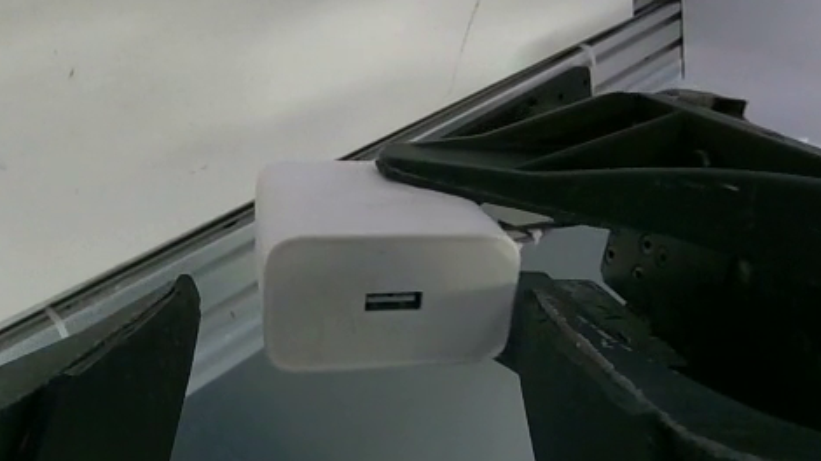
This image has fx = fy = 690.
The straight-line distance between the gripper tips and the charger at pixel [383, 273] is 0.013 m.
